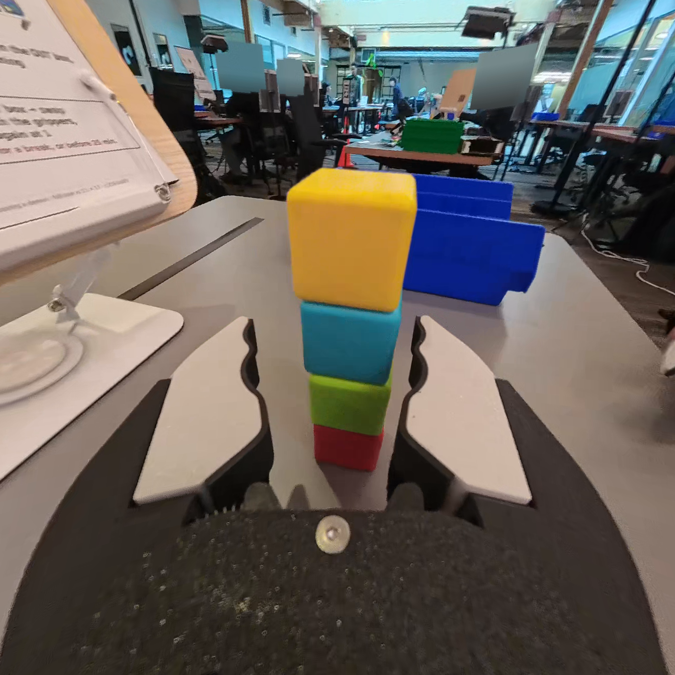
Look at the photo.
Input: Along the viewing direction, how far away is point [17, 430], in millimetres? Just the number.
Output: 199
Input: Of the sky-blue cube seen at [348, 341] and the yellow cube seen at [350, 241], which has the smaller depth?
Output: yellow cube
Input: Give the depth of the printed sheet seen at [62, 153] relative to the camera. Report lengths in millimetres. Just the number.
Output: 179
